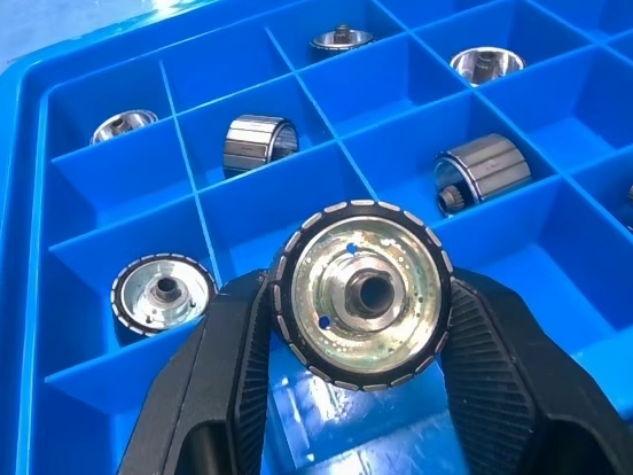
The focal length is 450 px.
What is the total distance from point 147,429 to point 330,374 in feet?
0.130

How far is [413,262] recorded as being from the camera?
0.095 meters

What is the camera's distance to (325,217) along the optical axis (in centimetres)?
9.6

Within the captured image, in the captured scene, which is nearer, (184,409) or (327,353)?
(184,409)

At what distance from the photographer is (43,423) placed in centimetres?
11.0

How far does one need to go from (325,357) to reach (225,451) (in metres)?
0.032

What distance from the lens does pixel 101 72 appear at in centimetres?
20.4

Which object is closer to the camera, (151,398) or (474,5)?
(151,398)

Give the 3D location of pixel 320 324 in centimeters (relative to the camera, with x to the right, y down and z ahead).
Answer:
(0.1, 1.8, 9.3)

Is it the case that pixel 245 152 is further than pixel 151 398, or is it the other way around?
pixel 245 152

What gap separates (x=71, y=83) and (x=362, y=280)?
0.601 feet

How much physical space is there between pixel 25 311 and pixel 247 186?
0.261 ft

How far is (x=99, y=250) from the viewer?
0.156m

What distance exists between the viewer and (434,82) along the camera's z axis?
19.5cm

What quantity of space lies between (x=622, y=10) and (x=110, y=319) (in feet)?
0.866

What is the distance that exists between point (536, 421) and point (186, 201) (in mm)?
126

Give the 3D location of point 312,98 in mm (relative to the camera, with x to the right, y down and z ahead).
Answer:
(-2, -57, 183)

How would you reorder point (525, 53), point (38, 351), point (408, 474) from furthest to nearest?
1. point (525, 53)
2. point (38, 351)
3. point (408, 474)

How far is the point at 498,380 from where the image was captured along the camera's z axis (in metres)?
0.072

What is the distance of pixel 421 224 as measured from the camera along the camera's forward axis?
0.096 metres

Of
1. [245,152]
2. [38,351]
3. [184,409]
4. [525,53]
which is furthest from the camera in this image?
[525,53]

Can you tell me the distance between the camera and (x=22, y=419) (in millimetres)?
108

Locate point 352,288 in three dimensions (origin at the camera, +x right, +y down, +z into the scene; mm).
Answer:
(7, 10, 93)
